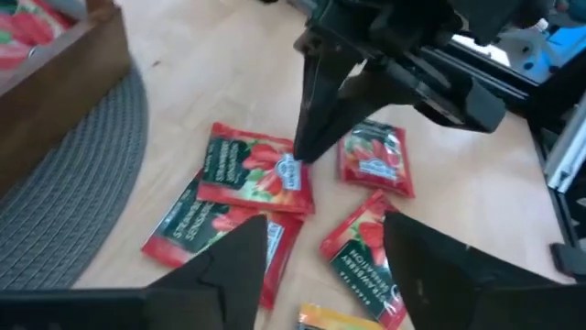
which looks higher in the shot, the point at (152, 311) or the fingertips The fingertips
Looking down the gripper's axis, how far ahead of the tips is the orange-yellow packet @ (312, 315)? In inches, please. ~1.2 inches
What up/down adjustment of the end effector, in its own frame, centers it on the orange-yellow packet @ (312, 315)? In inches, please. 3.0 inches down
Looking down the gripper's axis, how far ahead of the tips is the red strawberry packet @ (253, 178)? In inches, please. ~3.4 inches
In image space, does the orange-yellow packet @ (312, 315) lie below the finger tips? Yes
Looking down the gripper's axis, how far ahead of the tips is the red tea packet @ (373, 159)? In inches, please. ~5.2 inches
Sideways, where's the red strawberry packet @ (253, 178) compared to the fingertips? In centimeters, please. 3.9 centimeters to the left
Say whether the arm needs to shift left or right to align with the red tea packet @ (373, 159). Right
